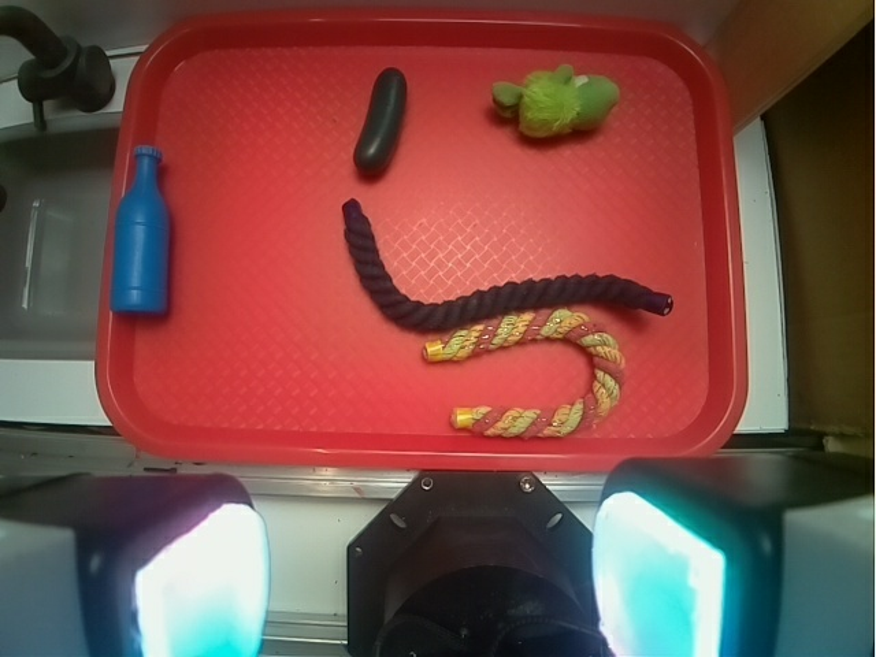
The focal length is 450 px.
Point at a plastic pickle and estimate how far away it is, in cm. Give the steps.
Pixel: (379, 122)
Opposite edges: (367, 176), (399, 70)
Size in the image = sqrt((399 - 367)^2 + (176 - 70)^2) = 111 px
Physical size: about 7.4 cm
Depth = focal length * physical size / size in the image = 450 * 7.4 / 111 = 30.0 cm
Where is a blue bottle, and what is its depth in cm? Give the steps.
Pixel: (141, 232)
Opposite edges: (116, 228), (169, 230)
Size in the image = sqrt((169 - 116)^2 + (230 - 228)^2) = 53 px
Physical size: about 3.2 cm
Depth = focal length * physical size / size in the image = 450 * 3.2 / 53 = 27.2 cm
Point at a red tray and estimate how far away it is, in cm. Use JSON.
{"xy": [409, 446], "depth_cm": 27.5}
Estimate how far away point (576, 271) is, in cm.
29.2
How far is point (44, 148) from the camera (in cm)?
31.6
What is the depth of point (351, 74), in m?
0.311
